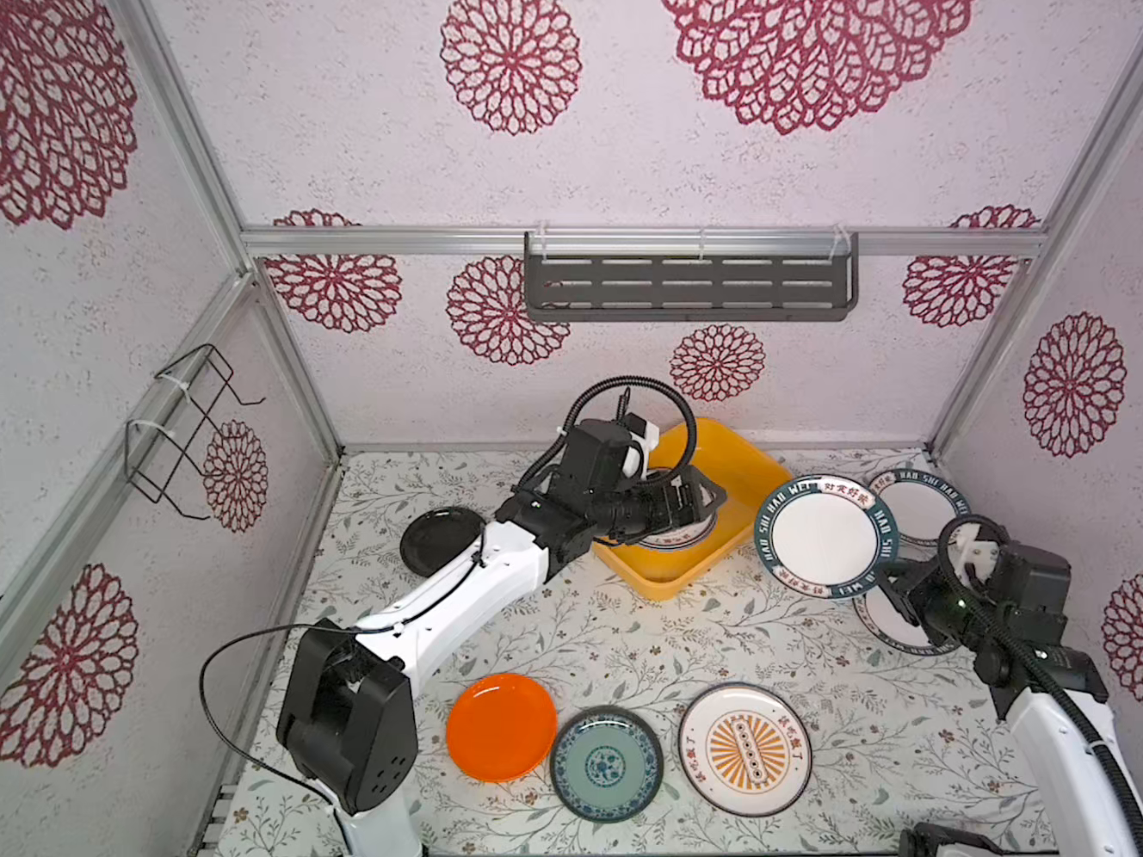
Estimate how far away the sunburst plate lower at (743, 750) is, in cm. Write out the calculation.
True span: about 17.1 cm
Opposite edges: (743, 684), (743, 816)
Span in the image = 816 - 684 = 132 px
Focal length: about 640 px
Distance from the camera = focal length * true span / span in the image = 640 * 17.1 / 132 = 82.9 cm
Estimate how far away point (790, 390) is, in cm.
120.5
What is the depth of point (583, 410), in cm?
63.8
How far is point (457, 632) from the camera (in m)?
0.522
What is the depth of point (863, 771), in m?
0.859
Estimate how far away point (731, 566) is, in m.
1.079
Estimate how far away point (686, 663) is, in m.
0.958
